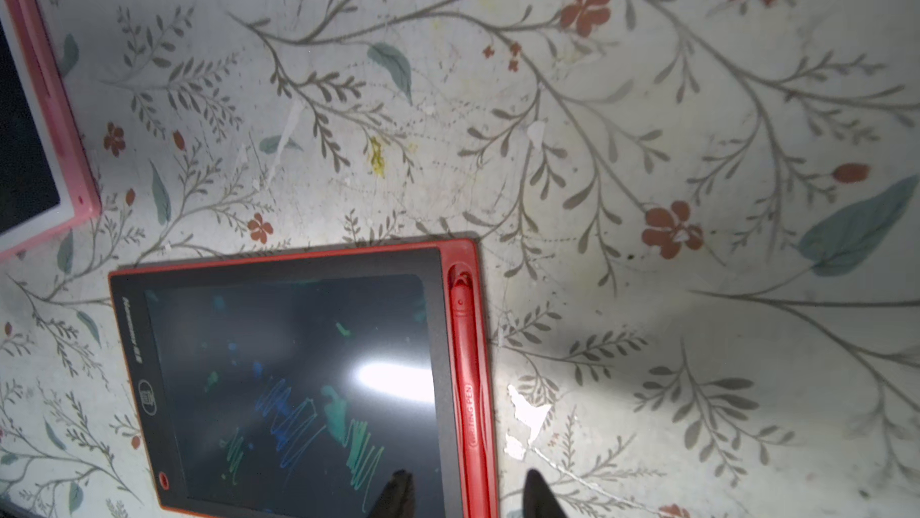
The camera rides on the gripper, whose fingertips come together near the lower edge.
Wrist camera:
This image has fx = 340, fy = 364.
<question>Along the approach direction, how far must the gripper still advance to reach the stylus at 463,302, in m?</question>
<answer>0.060 m</answer>
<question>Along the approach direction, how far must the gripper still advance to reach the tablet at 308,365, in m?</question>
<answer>0.071 m</answer>
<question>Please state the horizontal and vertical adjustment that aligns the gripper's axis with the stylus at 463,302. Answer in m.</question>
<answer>0.004 m to the left, then 0.024 m up</answer>
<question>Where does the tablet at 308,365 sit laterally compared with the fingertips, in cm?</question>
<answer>8.0 cm to the left</answer>
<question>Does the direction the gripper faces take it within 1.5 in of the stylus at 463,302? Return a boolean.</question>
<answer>true</answer>
